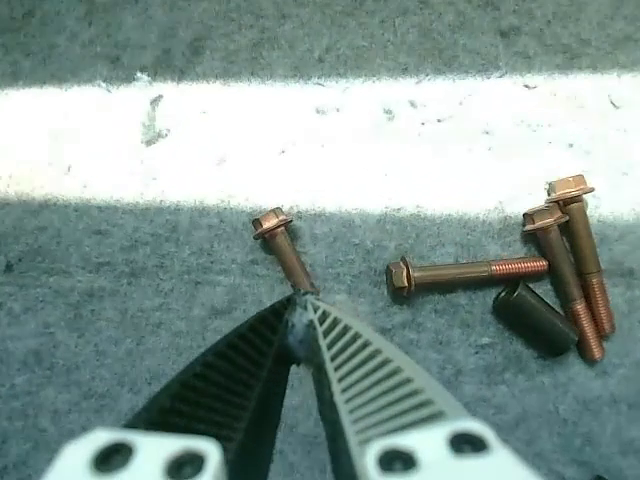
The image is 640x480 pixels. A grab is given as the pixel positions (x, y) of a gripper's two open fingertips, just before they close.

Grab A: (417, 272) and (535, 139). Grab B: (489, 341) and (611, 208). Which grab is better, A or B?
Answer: B

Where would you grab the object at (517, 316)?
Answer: [[480, 232], [560, 378]]

